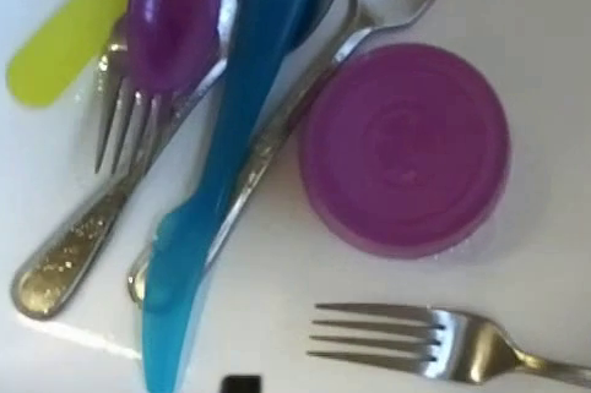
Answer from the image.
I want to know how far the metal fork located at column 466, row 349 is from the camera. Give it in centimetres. About 33.6 centimetres.
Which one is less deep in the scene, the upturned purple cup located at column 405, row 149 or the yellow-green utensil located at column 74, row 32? The upturned purple cup.
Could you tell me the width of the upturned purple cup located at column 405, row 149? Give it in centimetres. About 6.0 centimetres.
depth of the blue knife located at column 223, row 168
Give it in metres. About 0.337 metres.
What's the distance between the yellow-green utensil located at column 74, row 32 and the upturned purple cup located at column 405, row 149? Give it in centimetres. About 15.2 centimetres.
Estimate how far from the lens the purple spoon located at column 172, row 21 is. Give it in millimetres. About 321 millimetres.
